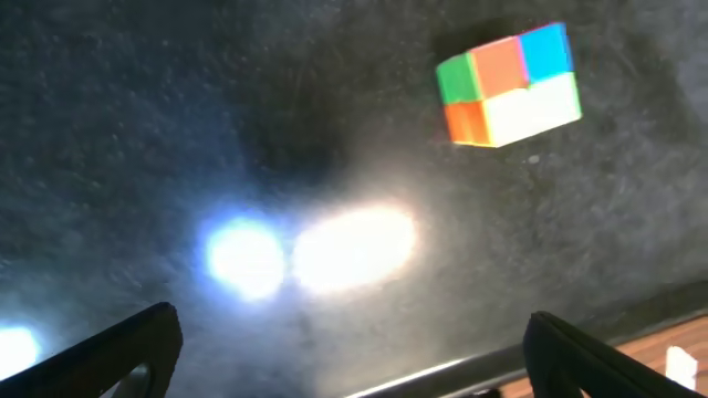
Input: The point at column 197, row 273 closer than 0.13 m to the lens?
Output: no
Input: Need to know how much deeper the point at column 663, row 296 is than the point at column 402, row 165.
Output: about 0.036 m
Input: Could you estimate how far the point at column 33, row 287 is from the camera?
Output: about 0.215 m
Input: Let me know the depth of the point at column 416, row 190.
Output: about 0.235 m
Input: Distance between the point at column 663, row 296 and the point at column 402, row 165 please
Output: about 0.223 m
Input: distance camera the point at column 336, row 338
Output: about 0.244 m
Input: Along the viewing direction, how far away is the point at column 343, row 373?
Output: about 0.249 m
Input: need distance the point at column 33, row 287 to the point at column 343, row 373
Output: about 0.199 m
